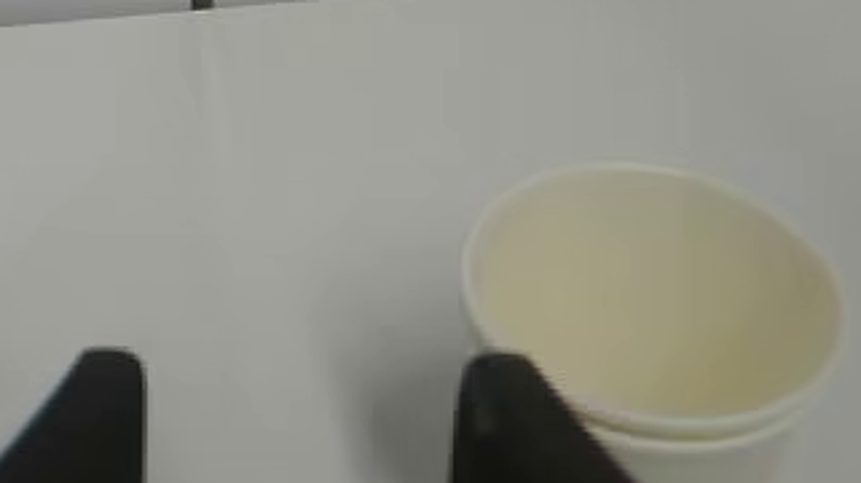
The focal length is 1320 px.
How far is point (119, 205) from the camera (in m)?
0.41
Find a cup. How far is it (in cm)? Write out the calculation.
Pixel: (666, 304)
Edges: (522, 182), (790, 425)
Size in pixels = √((790 - 522)² + (425 - 182)²) = 362 px
Physical size ≈ 7.5 cm
Distance = focal length · physical size / size in pixels = 1320 · 7.5 / 362 = 27.3 cm
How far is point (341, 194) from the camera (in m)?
0.41
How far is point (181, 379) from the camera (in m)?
0.34
